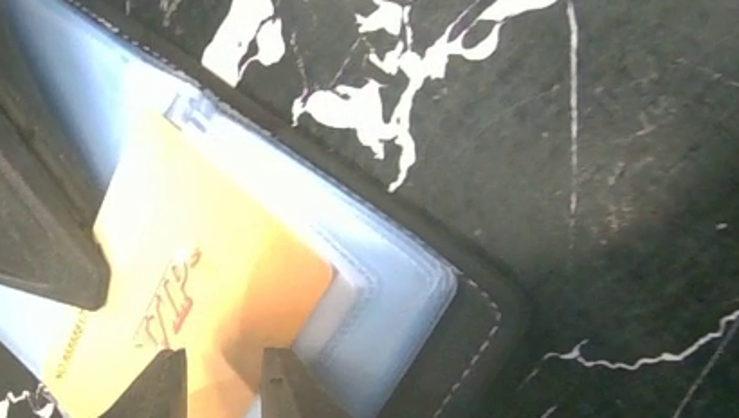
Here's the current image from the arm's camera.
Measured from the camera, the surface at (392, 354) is 5.4 in away.
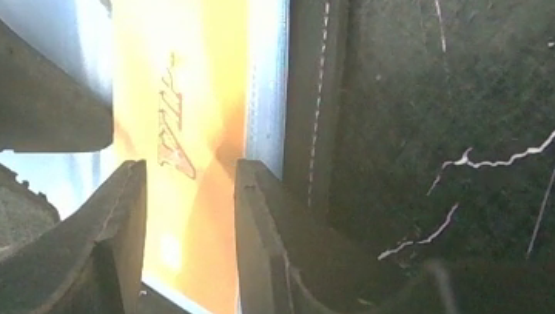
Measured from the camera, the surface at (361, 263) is 3.5 in away.
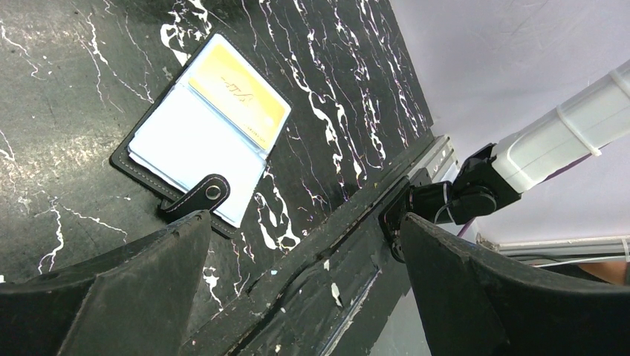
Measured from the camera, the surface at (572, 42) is 21.1 in away.
